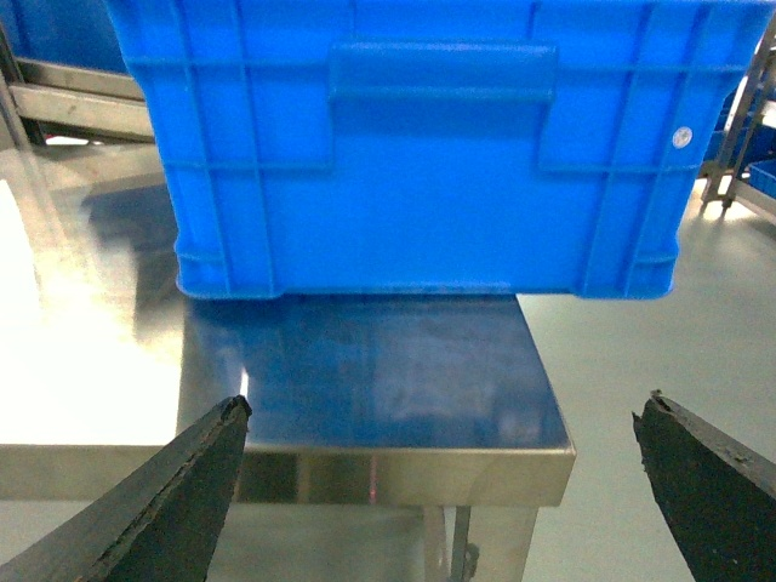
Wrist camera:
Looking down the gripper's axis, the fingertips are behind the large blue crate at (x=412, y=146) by 7.5 inches.
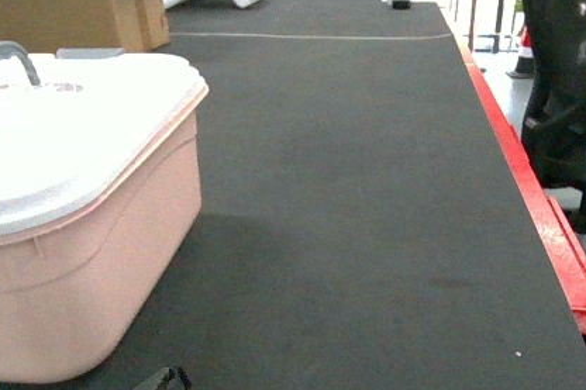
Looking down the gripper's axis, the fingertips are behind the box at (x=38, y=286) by 8.0 inches.
